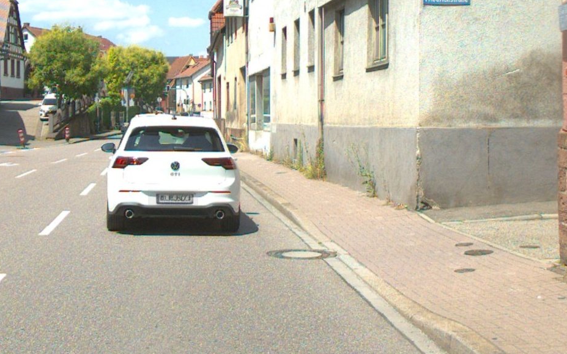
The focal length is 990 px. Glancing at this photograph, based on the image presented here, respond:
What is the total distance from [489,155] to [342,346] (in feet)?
24.2

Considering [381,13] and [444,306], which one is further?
[381,13]

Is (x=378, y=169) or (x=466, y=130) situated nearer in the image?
(x=466, y=130)

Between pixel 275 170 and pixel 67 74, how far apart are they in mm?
43394

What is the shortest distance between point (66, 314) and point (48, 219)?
21.7ft

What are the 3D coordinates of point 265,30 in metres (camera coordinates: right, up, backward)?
(-0.55, 4.32, -30.39)

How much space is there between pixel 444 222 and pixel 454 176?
888 mm

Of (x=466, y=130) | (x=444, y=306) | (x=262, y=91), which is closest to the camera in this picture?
(x=444, y=306)

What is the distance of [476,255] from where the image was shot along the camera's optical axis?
10.2 m

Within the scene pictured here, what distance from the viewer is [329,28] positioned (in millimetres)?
19732

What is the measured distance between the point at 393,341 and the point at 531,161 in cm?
734

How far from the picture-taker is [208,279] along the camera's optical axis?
360 inches

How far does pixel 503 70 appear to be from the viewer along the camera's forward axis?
13606 mm

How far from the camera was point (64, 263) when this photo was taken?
9.97 metres

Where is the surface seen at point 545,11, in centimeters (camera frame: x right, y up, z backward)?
(356, 215, -1367)

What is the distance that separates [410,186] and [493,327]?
725 centimetres

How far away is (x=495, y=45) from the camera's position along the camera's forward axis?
536 inches

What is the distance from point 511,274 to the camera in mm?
8845

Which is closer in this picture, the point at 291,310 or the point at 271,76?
the point at 291,310

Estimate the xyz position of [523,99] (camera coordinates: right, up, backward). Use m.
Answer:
(3.25, 1.02, -13.69)

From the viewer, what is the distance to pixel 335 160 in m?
19.1

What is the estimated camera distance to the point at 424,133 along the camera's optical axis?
1338 centimetres

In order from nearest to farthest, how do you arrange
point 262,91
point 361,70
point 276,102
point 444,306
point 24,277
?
point 444,306 → point 24,277 → point 361,70 → point 276,102 → point 262,91
